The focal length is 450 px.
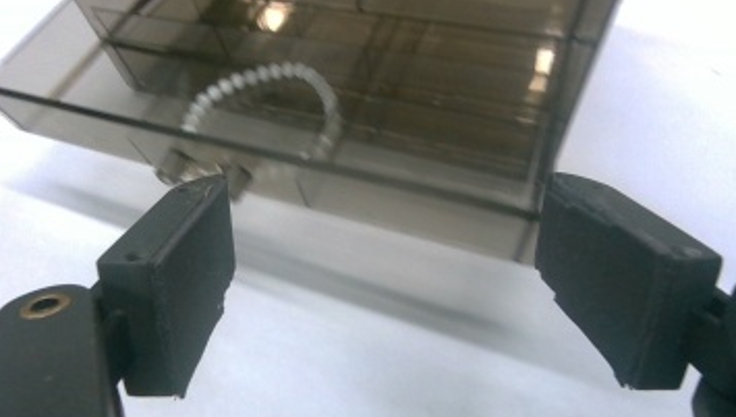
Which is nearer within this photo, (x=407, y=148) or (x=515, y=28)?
(x=515, y=28)

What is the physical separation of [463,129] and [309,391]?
13.3 centimetres

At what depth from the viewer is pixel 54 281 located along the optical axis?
0.630 feet

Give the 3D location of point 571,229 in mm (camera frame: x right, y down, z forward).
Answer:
(39, 4, 89)

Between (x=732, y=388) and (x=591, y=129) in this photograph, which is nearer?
(x=732, y=388)

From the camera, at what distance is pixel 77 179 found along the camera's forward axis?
0.739 feet

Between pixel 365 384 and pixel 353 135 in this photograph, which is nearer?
pixel 365 384

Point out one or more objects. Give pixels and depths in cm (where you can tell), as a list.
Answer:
- bracelet (268, 75)
- metal knob (204, 169)
- drawer (123, 90): 23.8 cm

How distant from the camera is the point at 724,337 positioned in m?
0.07

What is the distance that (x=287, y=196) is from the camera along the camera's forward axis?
15.9 centimetres

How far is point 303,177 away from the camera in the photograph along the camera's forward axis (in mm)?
145

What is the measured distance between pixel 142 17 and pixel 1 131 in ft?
0.39

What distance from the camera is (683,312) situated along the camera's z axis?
7.1cm

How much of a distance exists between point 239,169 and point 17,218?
0.473ft

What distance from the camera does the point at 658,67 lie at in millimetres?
236

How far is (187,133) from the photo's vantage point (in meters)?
0.15

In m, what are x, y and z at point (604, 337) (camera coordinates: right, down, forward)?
(0.042, 0.023, 0.082)

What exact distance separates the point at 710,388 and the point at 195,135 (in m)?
0.14
